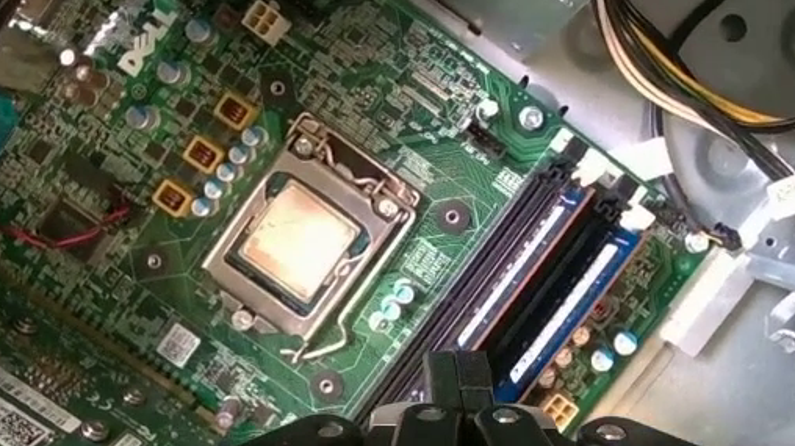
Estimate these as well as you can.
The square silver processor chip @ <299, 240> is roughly 31 mm across.
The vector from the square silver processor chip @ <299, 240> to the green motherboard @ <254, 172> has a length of 28 mm.
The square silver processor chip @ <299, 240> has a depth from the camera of 212 mm.
